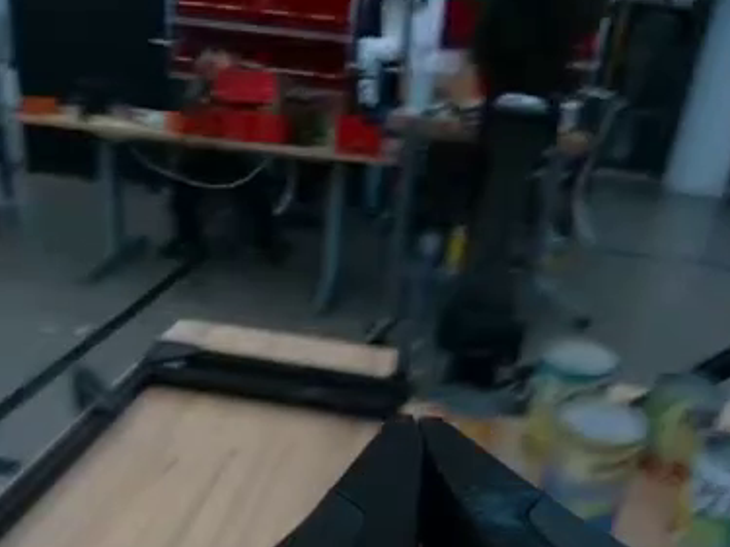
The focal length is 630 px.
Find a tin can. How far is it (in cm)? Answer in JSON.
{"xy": [575, 368], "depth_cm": 54.2}
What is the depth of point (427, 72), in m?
2.464
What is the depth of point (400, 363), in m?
0.810
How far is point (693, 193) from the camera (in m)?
5.269
